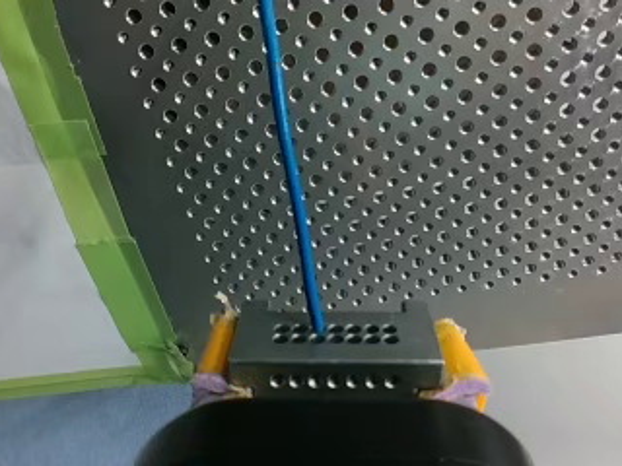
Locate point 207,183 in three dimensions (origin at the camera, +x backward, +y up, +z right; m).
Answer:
(-0.398, 0.033, -0.070)

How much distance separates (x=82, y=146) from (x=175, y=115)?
2.57 inches

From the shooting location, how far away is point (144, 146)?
382mm

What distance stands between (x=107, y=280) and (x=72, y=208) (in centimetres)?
6.4

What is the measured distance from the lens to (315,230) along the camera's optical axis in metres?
0.41

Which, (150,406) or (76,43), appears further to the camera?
(150,406)

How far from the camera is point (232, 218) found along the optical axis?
41.0 centimetres

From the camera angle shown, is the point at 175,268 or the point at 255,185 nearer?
the point at 255,185

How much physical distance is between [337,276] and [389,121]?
0.424ft

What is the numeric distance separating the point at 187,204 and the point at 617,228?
29.7 centimetres

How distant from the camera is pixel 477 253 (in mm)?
421

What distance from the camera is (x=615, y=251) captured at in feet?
1.35

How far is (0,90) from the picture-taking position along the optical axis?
36.7 cm

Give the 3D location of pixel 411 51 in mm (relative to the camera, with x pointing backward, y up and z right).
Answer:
(-341, 105, 58)

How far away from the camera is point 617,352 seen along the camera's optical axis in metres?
0.49

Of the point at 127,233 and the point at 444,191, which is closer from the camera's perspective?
the point at 444,191

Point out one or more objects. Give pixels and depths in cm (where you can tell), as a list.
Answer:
- blue cable (290, 146)
- connector (337, 367)
- table (545, 146): 37.0 cm

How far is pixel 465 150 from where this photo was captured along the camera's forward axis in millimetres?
373
